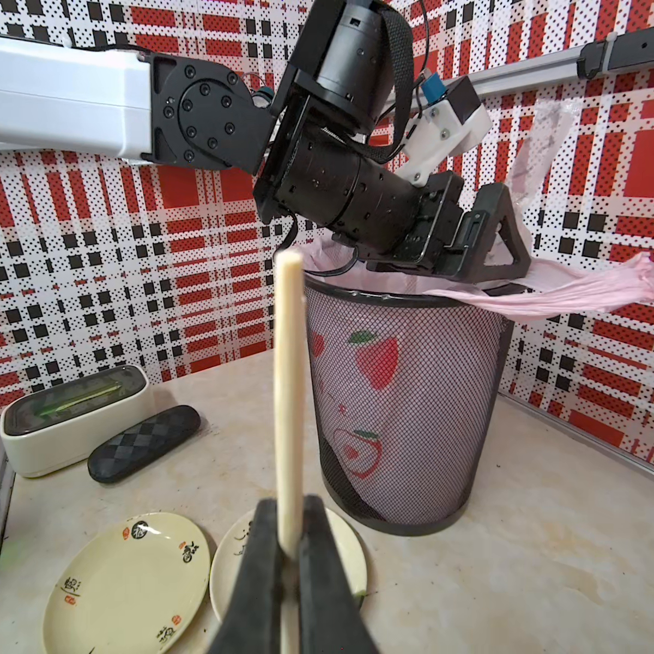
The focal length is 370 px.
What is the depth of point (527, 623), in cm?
32.5
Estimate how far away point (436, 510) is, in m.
0.399
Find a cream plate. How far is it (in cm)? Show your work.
Location: (127, 595)
Edges: (56, 583), (207, 583)
Span in pixels = 207 − 56 = 151 px
Actual span ≈ 15.1 cm
Distance from the camera = focal length × actual span / span in pixels = 370 × 15.1 / 151 = 37.0 cm
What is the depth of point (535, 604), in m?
0.337
